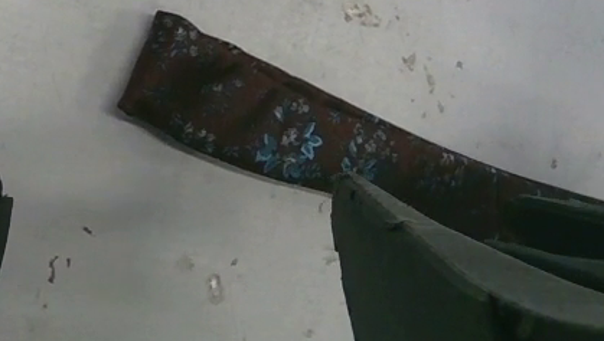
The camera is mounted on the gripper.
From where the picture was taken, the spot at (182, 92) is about 19.5 centimeters away.
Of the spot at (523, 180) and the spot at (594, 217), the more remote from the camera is the spot at (523, 180).
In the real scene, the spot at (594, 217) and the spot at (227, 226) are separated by 14.0 centimeters, point to point.
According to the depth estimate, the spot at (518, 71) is 32.8 centimeters from the camera.
